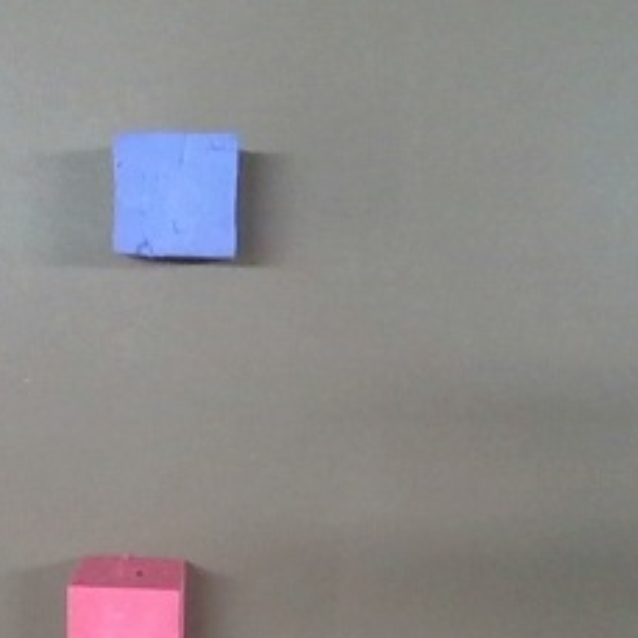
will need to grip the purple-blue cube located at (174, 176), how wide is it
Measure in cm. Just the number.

5.8

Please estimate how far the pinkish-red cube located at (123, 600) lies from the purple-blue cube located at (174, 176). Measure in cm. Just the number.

21.6

